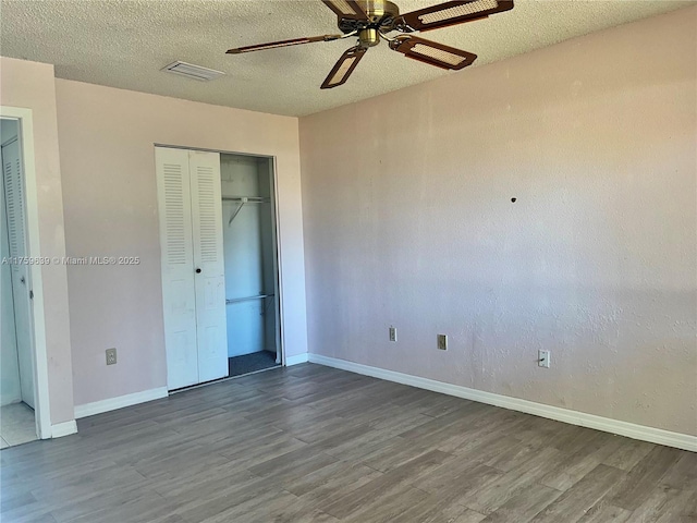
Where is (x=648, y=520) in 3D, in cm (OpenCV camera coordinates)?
(130, 112, 215)

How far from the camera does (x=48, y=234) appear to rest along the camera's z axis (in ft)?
10.5

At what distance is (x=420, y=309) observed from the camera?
4.03 metres

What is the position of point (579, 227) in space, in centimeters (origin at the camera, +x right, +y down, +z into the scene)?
(145, -22, 310)

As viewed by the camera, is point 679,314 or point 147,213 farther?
point 147,213

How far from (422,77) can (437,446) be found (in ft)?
8.54

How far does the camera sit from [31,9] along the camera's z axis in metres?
2.37

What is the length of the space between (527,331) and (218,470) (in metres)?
2.17

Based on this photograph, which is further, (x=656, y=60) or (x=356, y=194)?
(x=356, y=194)

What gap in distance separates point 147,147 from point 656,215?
3577 millimetres

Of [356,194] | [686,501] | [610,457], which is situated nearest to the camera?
[686,501]

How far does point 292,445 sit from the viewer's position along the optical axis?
3031 millimetres

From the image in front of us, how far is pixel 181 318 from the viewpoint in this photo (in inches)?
167

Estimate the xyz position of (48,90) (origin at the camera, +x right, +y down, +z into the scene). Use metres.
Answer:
(-1.92, -1.09, 3.17)

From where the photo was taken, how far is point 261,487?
253cm

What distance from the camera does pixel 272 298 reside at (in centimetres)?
541

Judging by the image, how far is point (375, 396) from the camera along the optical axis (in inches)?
154

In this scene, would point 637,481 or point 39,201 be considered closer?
point 637,481

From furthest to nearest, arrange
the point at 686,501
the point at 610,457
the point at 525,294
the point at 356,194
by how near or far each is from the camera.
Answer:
the point at 356,194, the point at 525,294, the point at 610,457, the point at 686,501

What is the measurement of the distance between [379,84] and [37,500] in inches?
135

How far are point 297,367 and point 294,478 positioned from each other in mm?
2227

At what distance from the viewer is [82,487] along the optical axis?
2.58 m

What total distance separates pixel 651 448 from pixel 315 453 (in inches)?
75.9
